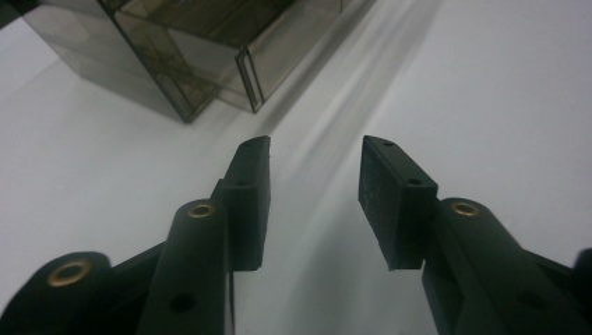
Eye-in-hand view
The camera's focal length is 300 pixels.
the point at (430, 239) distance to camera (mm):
77
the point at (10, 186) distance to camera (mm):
184
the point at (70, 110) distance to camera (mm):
218
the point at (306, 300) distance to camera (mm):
118
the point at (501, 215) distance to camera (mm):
123
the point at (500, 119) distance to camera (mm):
149
